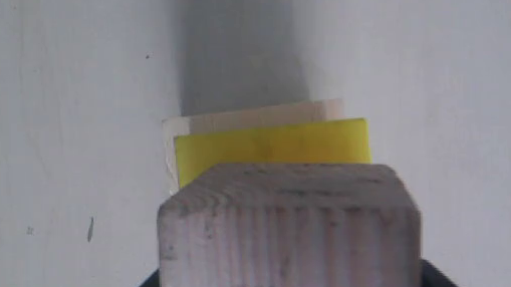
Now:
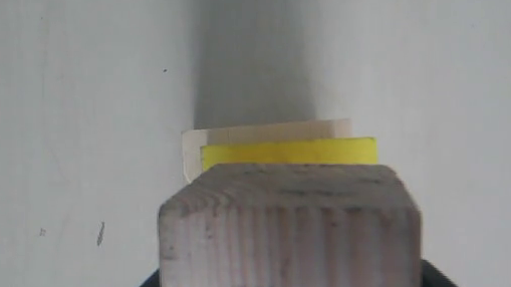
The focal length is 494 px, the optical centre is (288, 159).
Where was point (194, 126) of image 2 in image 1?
[180, 114]
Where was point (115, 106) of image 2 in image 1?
[97, 97]
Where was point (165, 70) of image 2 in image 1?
[146, 57]
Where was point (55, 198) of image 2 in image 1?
[40, 195]
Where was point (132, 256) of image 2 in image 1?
[123, 251]
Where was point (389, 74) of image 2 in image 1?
[381, 50]
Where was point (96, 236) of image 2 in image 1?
[86, 231]
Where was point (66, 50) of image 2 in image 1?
[42, 40]
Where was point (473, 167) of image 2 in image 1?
[472, 143]
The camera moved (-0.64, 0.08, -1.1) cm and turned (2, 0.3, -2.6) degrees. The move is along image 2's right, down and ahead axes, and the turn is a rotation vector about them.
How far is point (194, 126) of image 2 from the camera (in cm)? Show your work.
Same point in image 1: (180, 114)
Lens distortion: small
With the camera's turn undone = (180, 114) rotated by (-2, -0.3, 2.6) degrees = (179, 126)
Parallax in x = 179 - 194 = -15 px
Pixels from centre = 179 - 288 = -109 px
Depth = (focal length * move right - pixels from centre * move ahead) / parallax = (494 * (-0.64) - (-109) * (-1.1)) / (-15) = (-316.16 - 119.9) / (-15) = -436.06 / (-15) = 29.1 cm
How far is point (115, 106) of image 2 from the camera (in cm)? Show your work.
Same point in image 1: (97, 97)
Lens distortion: small
With the camera's turn undone = (97, 97) rotated by (-2, -0.3, 2.6) degrees = (97, 106)
Parallax in x = 97 - 115 = -18 px
Pixels from centre = 97 - 288 = -191 px
Depth = (focal length * move right - pixels from centre * move ahead) / parallax = (494 * (-0.64) - (-191) * (-1.1)) / (-18) = (-316.16 - 210.1) / (-18) = -526.26 / (-18) = 29.2 cm
